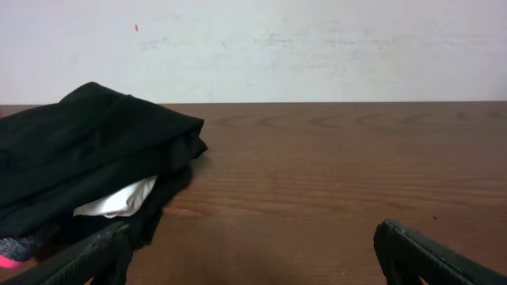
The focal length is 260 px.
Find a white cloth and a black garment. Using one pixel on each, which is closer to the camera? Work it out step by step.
White cloth: at (120, 204), depth ≈ 24.2 cm
Black garment: at (99, 141), depth ≈ 27.9 cm
Compare the depths: 24.2 < 27.9
Answer: white cloth
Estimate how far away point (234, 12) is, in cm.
51.8
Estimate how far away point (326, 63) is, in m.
0.572
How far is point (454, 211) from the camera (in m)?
0.326
